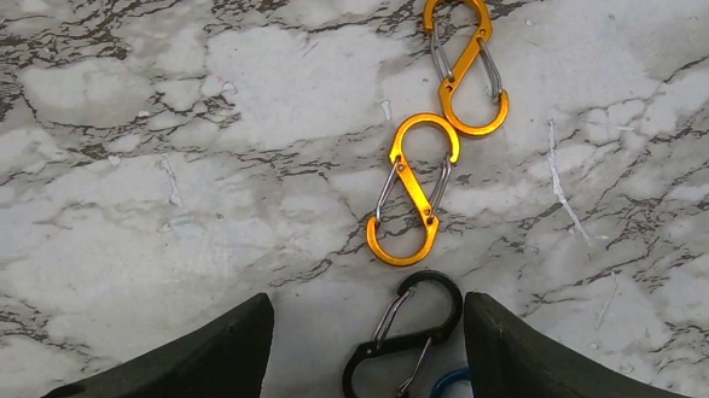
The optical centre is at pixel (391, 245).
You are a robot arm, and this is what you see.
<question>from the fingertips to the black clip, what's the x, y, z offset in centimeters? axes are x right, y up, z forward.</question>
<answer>[1.8, -1.2, 0.4]</answer>
